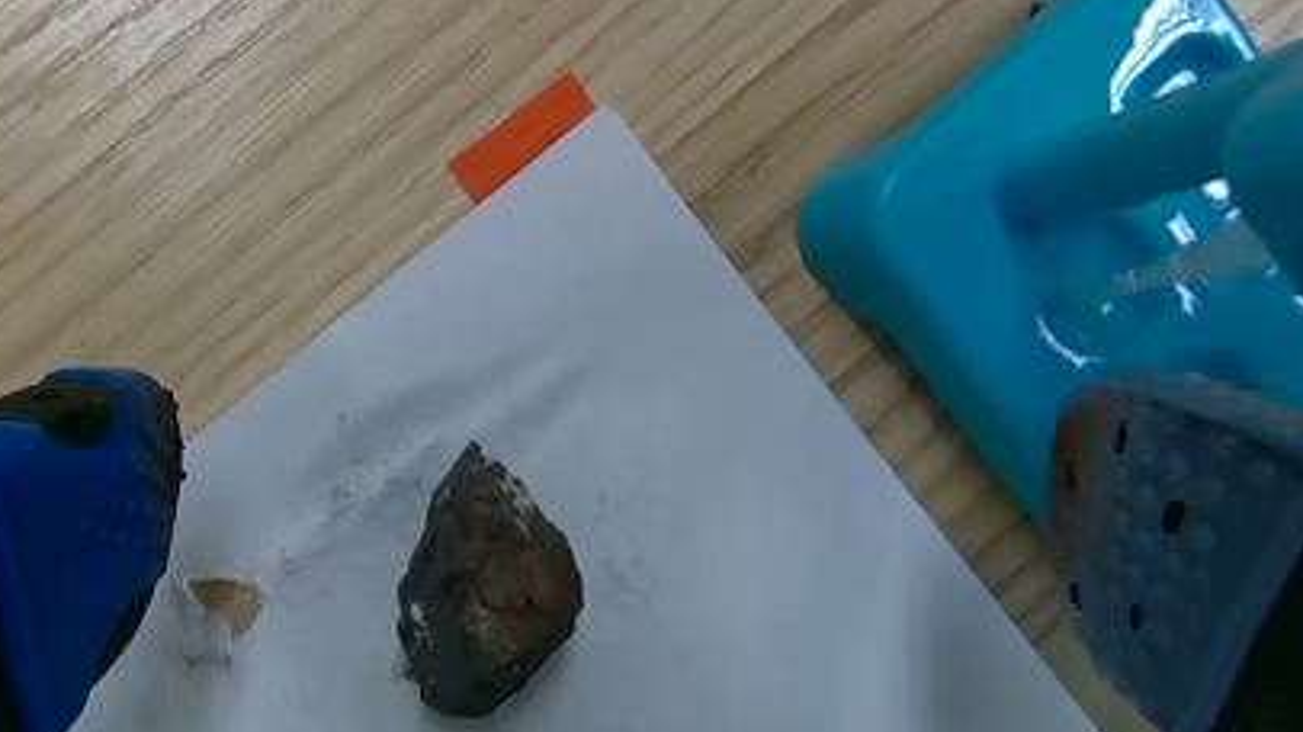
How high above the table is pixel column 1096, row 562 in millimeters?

44

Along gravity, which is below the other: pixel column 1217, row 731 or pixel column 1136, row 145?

pixel column 1136, row 145

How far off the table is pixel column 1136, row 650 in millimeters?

51

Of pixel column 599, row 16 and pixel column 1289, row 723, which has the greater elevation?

pixel column 1289, row 723

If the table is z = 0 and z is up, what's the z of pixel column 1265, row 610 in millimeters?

67

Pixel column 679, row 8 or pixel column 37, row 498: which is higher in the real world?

pixel column 37, row 498

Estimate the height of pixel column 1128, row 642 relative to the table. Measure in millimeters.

50

